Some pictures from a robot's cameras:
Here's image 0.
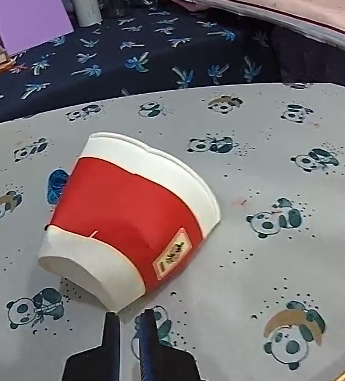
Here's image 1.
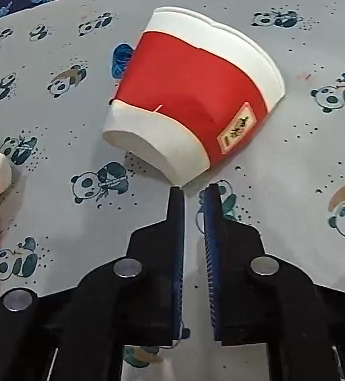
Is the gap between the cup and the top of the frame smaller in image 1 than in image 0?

Yes

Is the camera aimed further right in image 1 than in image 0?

No

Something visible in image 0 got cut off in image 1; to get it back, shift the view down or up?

Up

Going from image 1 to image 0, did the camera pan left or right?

Right

